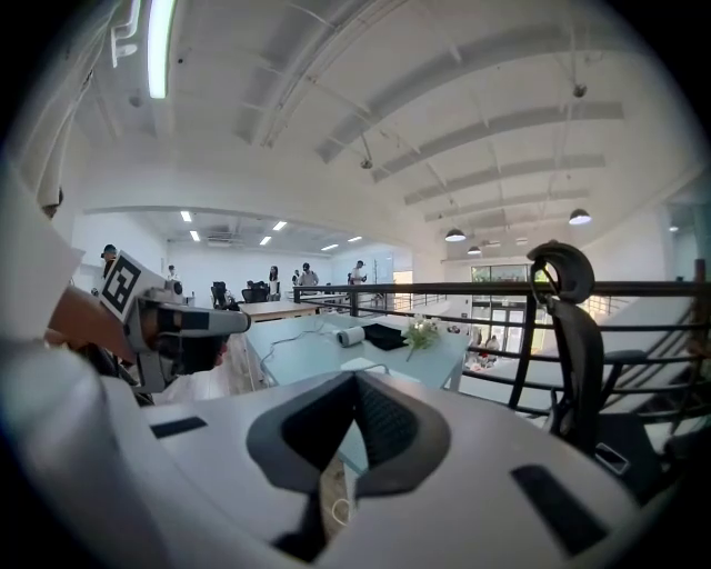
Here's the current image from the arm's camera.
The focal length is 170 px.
Question: For this image, determine the depth of the spot at (294, 250).
(A) 6.01m
(B) 9.92m
Answer: (A) 6.01m

Question: Report the depth difference of the spot at (213, 266) with respect to the spot at (283, 183).
(A) 2.17m
(B) 3.20m
Answer: (A) 2.17m

Question: Which one is closer up, the spot at (296, 237) or the spot at (348, 211)?
(A) the spot at (348, 211)
(B) the spot at (296, 237)
Answer: (A) the spot at (348, 211)

Question: Need to know if the spot at (276, 313) is further from the camera than the spot at (286, 188).
(A) Yes
(B) No
Answer: (B) No

